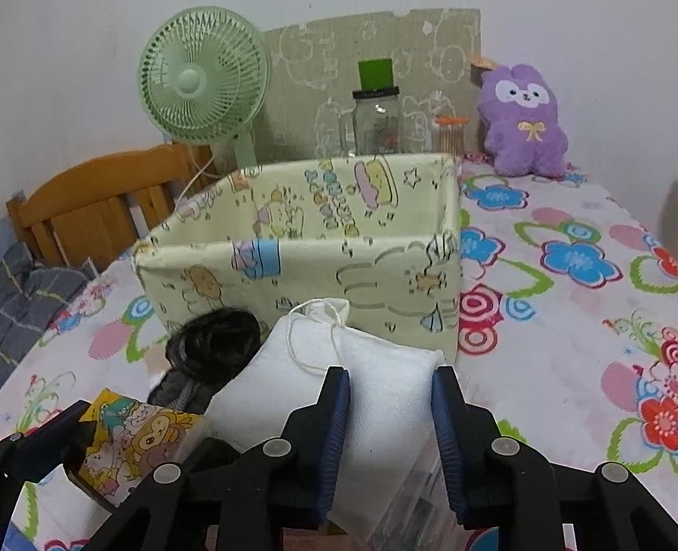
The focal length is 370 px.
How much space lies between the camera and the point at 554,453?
0.14 m

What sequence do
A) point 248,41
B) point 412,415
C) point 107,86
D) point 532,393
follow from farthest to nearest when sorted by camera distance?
point 107,86 > point 248,41 > point 532,393 > point 412,415

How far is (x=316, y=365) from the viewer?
5.32 inches

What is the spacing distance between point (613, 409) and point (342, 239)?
17.8 centimetres

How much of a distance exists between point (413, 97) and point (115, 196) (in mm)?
742

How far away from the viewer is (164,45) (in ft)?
1.33

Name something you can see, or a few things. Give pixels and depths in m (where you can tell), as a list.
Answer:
- flowered table (599,329): 0.206 m
- glass jar (377,119)
- green fan (202,82): 0.429 m
- purple plush (523,123): 0.459 m

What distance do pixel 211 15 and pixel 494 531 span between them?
1.953ft

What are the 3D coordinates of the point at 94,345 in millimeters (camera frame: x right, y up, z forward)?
(-247, -66, 299)

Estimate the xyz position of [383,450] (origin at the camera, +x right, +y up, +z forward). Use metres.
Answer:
(0.013, -0.057, 0.109)

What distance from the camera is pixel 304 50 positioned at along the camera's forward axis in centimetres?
58.3

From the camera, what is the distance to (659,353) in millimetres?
172

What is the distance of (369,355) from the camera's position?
0.13 meters

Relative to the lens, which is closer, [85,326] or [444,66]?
[85,326]

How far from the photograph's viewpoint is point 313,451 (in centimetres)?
7.7

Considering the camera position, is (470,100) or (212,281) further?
(470,100)

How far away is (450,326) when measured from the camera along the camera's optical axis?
173 millimetres

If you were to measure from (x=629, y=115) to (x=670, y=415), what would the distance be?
2.150ft
